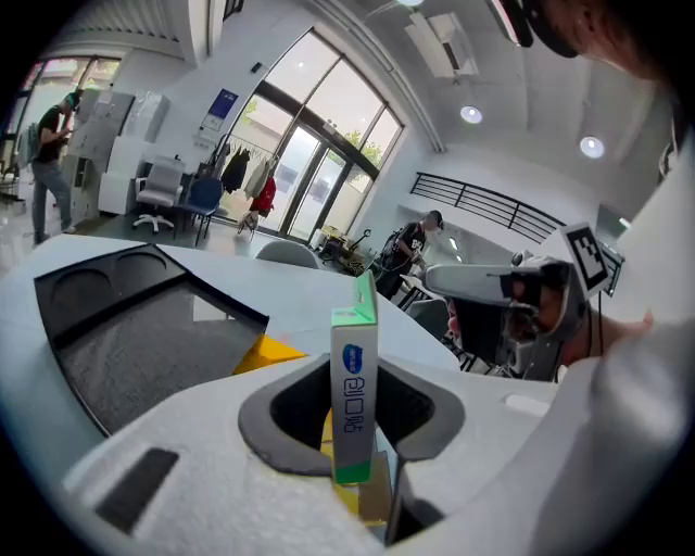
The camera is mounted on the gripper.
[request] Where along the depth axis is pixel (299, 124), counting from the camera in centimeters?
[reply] 256.7
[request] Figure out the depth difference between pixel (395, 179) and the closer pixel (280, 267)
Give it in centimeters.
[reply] 392.5
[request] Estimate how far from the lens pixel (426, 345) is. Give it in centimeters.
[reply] 54.7
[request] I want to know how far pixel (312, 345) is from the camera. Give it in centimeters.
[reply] 32.6
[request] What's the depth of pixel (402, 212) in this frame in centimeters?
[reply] 537.0
